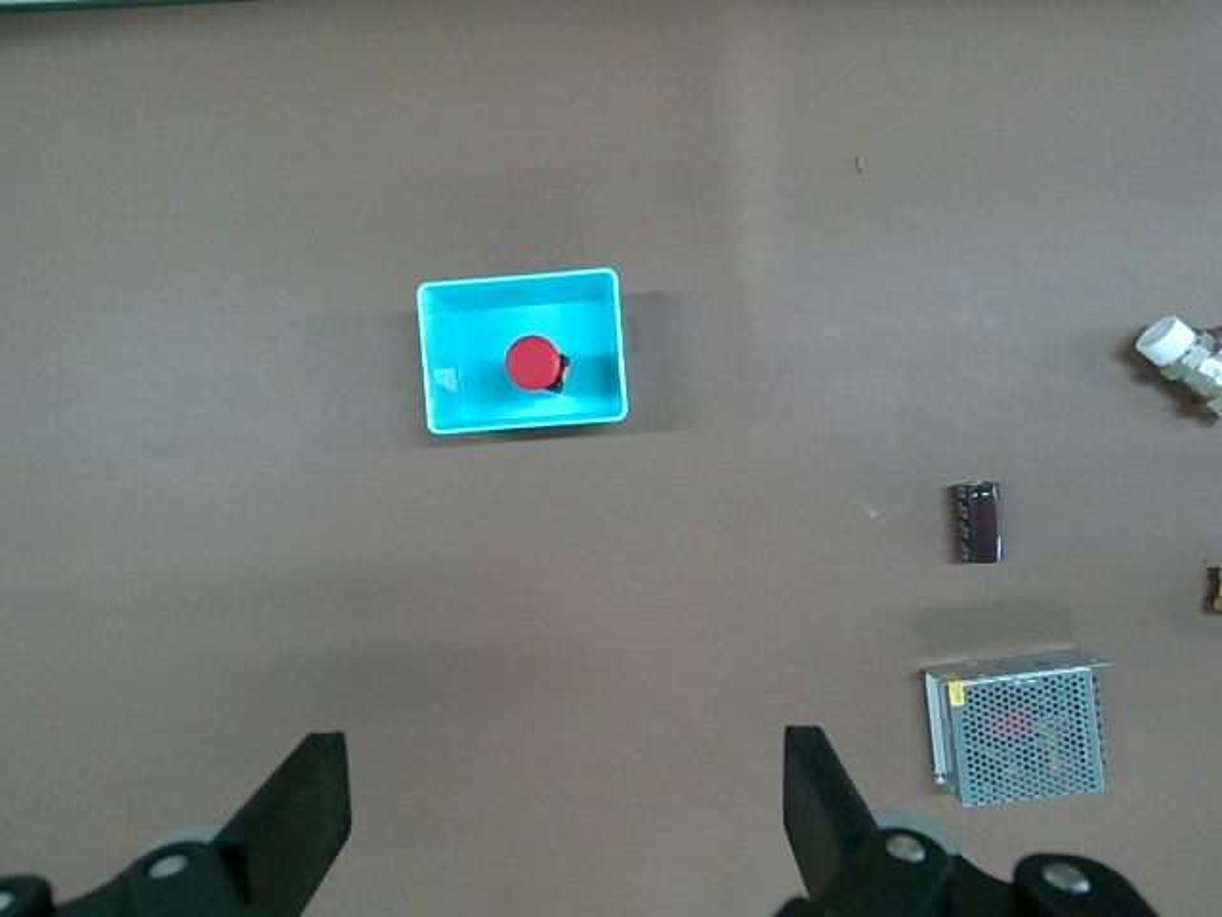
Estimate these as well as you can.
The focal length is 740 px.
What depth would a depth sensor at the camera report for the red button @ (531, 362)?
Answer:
roughly 51.6 centimeters
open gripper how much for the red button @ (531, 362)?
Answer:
roughly 3.9 centimeters
